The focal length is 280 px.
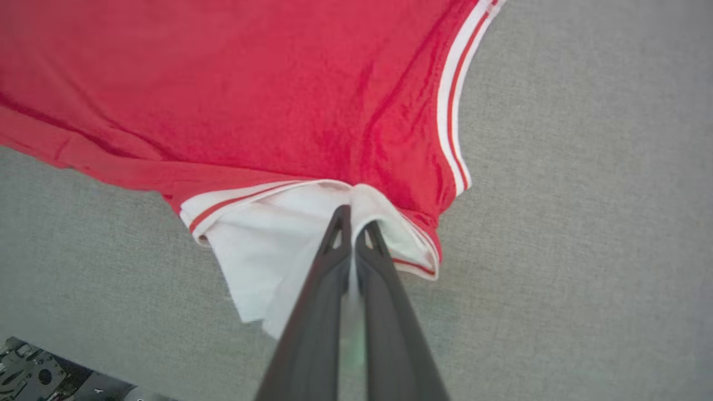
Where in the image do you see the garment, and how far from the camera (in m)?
[223,94], 0.190 m

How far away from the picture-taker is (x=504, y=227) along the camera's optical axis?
0.184 m

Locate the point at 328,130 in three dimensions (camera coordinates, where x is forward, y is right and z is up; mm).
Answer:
(187, -18, 46)

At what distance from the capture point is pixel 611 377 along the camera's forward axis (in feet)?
0.597

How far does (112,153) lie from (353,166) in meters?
0.167

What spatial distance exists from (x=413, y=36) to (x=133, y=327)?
0.289 meters

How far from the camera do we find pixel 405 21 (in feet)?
0.627

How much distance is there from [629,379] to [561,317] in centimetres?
7.4

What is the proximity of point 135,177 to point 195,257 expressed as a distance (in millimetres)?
65

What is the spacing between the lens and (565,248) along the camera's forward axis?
0.184 m

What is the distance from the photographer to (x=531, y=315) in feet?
0.598

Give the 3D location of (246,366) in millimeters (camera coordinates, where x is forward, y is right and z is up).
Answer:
(187, -76, -118)

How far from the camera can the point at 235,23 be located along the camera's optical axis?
19.3 cm

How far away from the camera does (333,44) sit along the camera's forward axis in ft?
0.630

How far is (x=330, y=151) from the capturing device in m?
0.185
